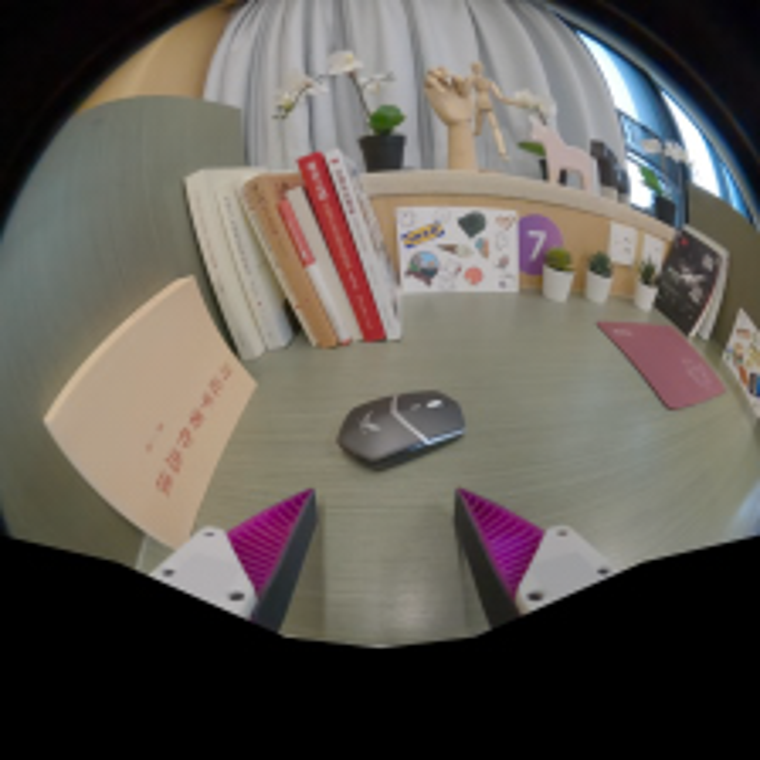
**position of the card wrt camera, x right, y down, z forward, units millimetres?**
(132, -223, 450)

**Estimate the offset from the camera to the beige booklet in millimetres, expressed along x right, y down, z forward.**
(-183, 19, 188)

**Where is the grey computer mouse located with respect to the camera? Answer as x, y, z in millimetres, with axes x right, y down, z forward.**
(17, 36, 227)

